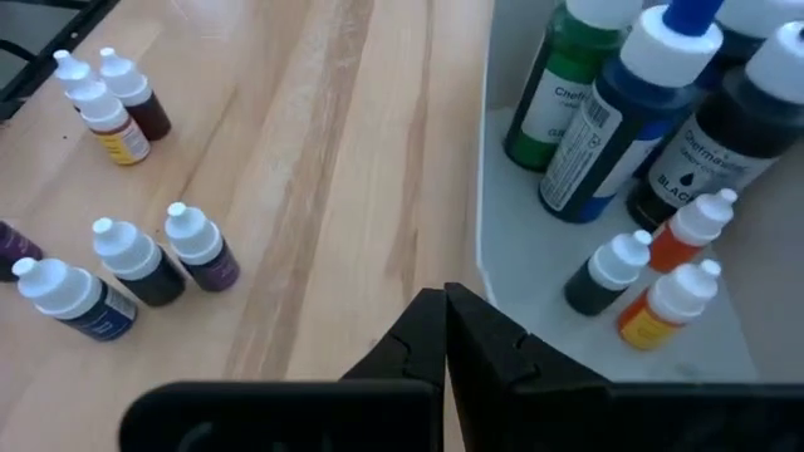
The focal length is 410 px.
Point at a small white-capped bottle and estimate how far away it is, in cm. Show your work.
Location: (70, 295)
Edges: (13, 266), (131, 325)
Span in the image = √((131 − 13)² + (325 − 266)²) = 132 px
Actual span ≈ 4.6 cm
Distance from the camera = focal length × actual span / span in the image = 410 × 4.6 / 132 = 14.3 cm
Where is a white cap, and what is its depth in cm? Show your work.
Location: (194, 234)
Edges: (167, 211), (214, 258)
Span in the image = √((214 − 167)² + (258 − 211)²) = 66 px
Actual span ≈ 2.5 cm
Distance from the camera = focal length × actual span / span in the image = 410 × 2.5 / 66 = 15.5 cm
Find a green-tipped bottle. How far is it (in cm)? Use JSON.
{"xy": [587, 26], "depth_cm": 15.7}
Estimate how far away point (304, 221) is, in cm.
20.0
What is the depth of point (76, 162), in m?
0.211
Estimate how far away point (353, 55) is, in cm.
27.8
